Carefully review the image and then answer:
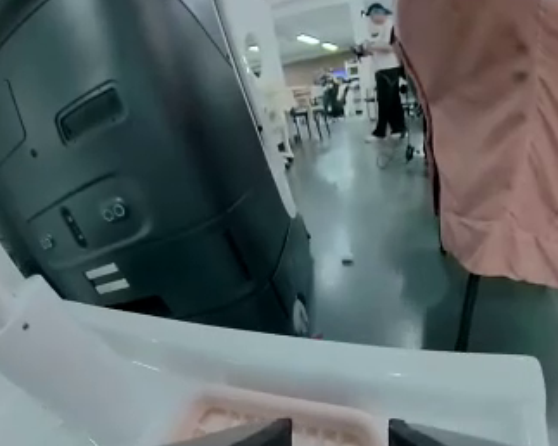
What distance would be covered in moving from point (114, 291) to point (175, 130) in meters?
0.346

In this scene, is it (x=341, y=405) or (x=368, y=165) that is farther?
(x=368, y=165)

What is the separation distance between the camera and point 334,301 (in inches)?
34.62

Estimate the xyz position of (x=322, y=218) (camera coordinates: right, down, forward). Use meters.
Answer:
(0.237, -0.029, 1.472)

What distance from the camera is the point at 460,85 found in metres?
0.377

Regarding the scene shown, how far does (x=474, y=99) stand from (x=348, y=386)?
1.568 feet

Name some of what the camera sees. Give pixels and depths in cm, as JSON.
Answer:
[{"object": "dark grey machine", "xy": [121, 159], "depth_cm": 41.4}, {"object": "pink cloth", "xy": [534, 125], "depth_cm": 25.3}]

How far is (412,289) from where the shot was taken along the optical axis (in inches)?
31.75

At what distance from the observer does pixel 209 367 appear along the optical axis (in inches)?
6.08

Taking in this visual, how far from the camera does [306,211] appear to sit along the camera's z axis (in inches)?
63.48

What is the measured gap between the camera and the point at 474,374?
9.0cm

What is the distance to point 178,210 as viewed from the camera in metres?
0.456

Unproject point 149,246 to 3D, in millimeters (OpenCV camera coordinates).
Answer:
(-234, 34, 471)

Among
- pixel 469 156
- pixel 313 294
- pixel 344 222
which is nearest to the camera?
pixel 469 156

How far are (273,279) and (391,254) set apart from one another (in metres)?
0.637

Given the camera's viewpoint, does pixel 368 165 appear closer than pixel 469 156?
No

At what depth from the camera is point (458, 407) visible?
85mm

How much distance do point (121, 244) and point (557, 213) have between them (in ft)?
2.451
